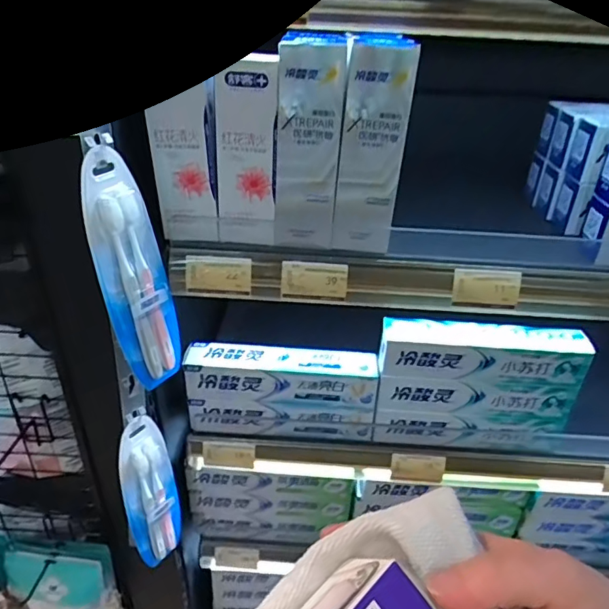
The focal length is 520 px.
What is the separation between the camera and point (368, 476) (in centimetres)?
68.6

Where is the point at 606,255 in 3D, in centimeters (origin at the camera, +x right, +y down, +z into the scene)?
(30.4, -4.9, 52.2)

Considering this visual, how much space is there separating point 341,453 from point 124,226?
39.8 centimetres

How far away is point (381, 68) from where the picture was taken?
433 millimetres

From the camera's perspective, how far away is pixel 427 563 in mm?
236

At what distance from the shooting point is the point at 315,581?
25.5cm

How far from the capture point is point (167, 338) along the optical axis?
524mm

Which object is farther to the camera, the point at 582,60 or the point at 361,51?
the point at 582,60

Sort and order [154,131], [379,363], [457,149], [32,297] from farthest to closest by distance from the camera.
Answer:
[457,149]
[379,363]
[32,297]
[154,131]

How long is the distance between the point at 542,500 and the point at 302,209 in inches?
20.98

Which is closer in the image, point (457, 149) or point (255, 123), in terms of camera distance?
point (255, 123)

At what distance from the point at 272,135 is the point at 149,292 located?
187 mm

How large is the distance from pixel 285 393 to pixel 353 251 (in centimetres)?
20.5

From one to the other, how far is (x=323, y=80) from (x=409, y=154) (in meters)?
0.645

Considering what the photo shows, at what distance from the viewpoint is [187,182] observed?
0.498 metres

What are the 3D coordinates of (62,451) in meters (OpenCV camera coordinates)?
(-0.308, 0.187, 0.660)

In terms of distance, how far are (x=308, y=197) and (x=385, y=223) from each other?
0.267 ft

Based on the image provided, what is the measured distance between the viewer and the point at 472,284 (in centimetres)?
52.1

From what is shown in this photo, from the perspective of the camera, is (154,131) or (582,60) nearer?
(154,131)

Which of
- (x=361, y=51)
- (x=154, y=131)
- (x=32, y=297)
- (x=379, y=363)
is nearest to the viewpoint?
(x=361, y=51)

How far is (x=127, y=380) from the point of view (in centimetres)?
54.1

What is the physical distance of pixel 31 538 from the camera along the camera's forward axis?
726mm

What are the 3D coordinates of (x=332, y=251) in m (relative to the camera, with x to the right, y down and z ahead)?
(0.029, -0.054, 0.525)
